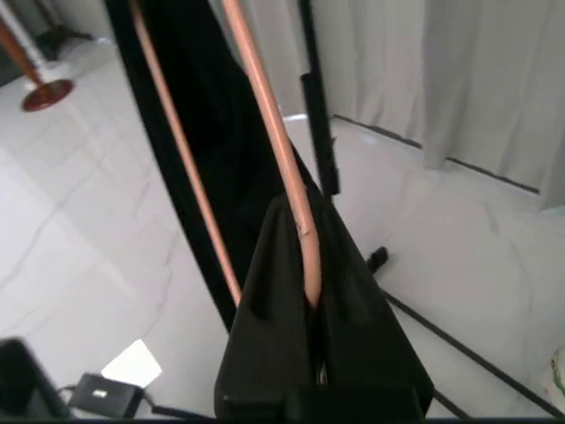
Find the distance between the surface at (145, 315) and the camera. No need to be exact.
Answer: 131cm
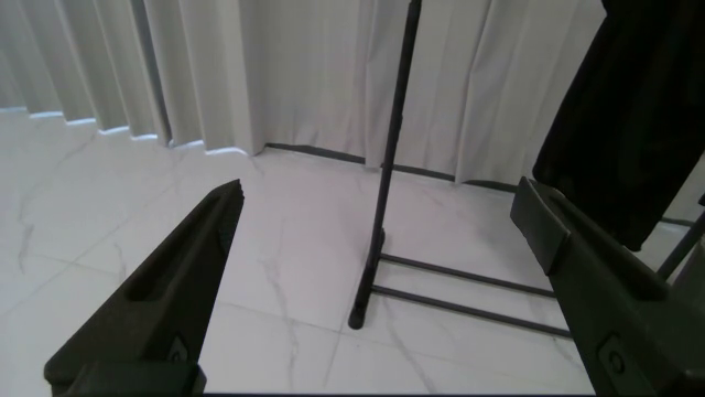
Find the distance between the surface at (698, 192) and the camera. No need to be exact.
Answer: 143cm
